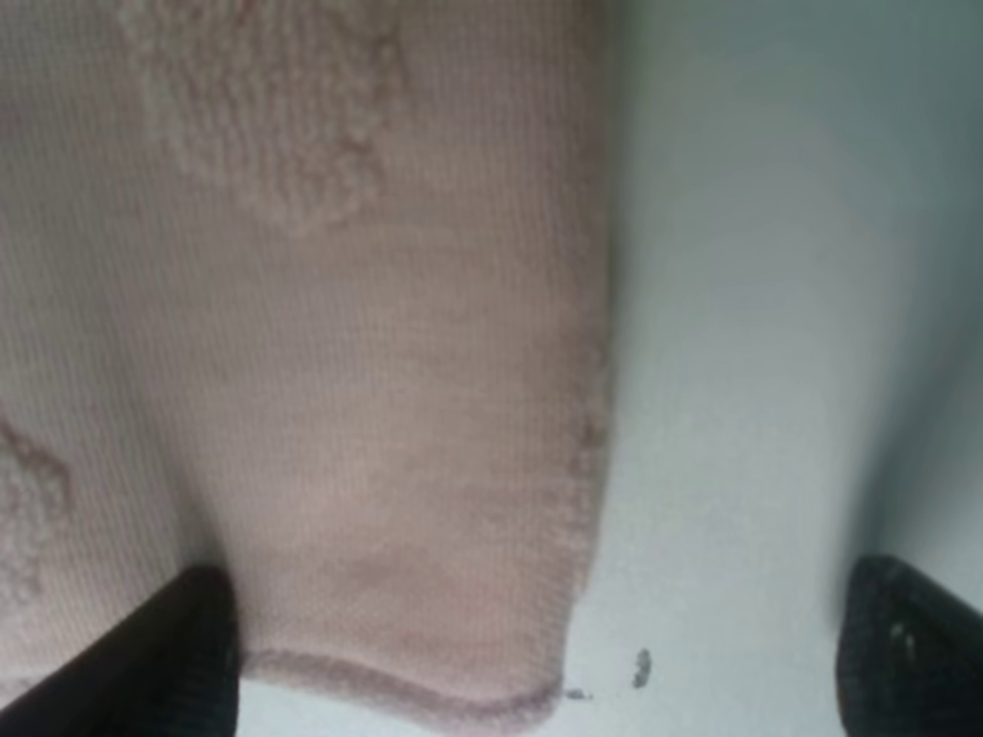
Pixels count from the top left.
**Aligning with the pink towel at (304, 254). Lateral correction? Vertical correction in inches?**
Left by 1.0 in, up by 1.9 in.

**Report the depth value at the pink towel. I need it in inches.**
Approx. 4.1 in.

